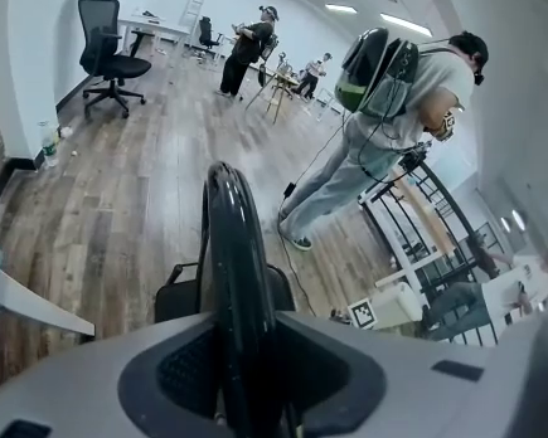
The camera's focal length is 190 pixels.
farther from viewpoint the surface at [295, 151] vs the surface at [137, 235]	The surface at [295, 151]
farther from viewpoint the surface at [236, 48] vs the surface at [323, 225]	The surface at [236, 48]
farther from viewpoint the surface at [221, 59] vs the surface at [185, 205]	The surface at [221, 59]
the surface at [398, 204] camera depth	257 cm
